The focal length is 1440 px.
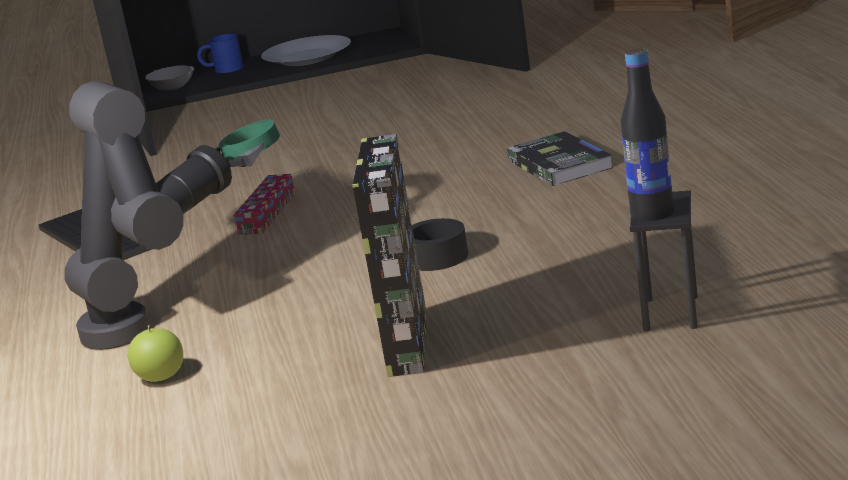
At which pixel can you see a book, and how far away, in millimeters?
(559,158), 2647 millimeters

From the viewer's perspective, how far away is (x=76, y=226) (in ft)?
8.969

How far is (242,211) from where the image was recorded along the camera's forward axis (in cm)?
259.8

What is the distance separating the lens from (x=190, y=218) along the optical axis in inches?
107.42

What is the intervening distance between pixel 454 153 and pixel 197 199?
0.737 m

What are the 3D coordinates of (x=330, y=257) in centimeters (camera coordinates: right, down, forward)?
(-15.9, 3.0, 244.7)

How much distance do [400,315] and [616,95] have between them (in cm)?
120.6

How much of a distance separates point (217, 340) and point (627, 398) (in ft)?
2.231

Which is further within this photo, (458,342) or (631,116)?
(458,342)

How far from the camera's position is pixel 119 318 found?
2.251 metres

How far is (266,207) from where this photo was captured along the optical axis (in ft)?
8.590

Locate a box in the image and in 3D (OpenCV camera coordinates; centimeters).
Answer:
[264,204], at (-29.0, -6.5, 261.4)

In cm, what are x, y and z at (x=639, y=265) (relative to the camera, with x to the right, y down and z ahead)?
(29.7, 3.5, 198.2)

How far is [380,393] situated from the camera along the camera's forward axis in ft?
6.474

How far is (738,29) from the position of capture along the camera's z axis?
3.243 metres

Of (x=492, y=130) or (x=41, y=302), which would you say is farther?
(x=492, y=130)

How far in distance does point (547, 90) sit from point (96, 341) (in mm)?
1279

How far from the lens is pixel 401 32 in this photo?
3.719 m
